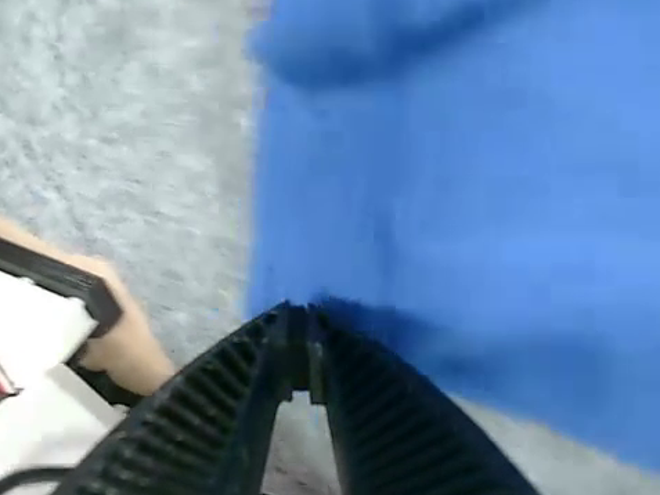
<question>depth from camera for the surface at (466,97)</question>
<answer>10.5 cm</answer>
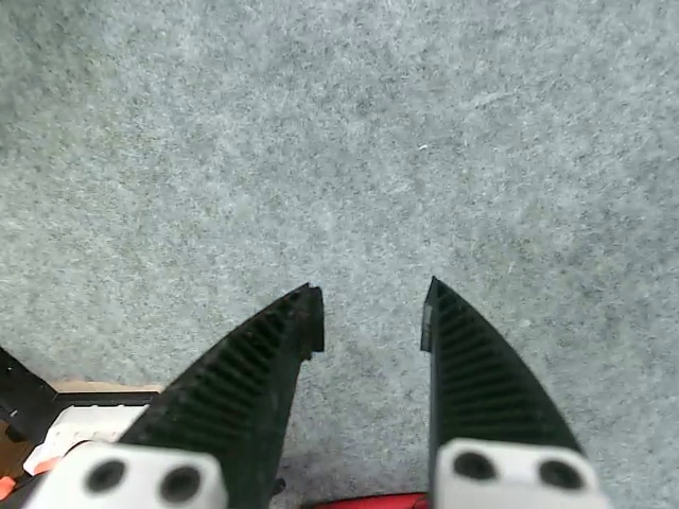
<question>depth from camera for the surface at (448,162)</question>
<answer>21.8 cm</answer>
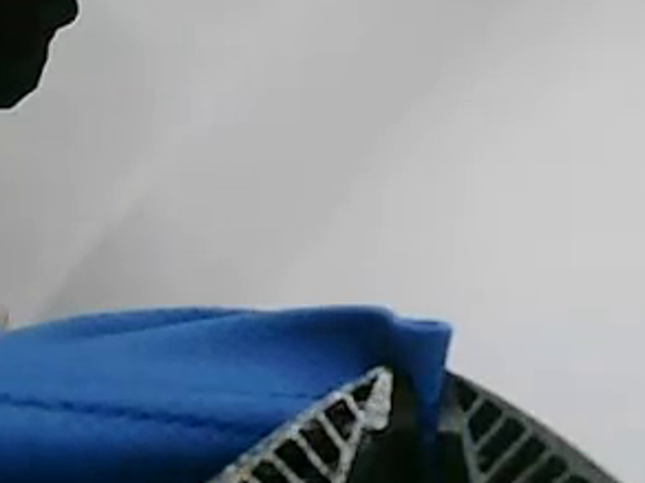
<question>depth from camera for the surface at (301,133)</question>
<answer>189.2 cm</answer>
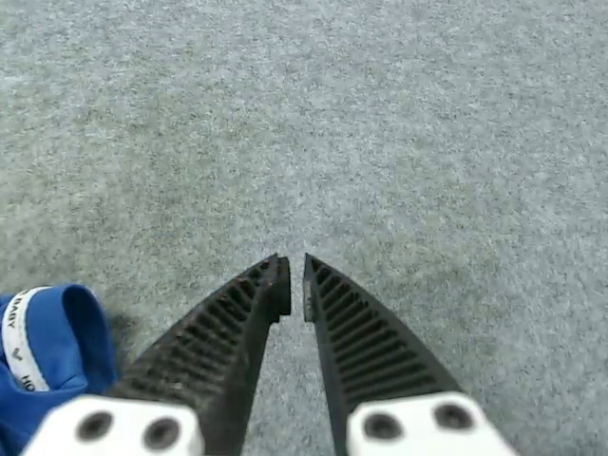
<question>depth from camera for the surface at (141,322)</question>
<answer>21.1 cm</answer>
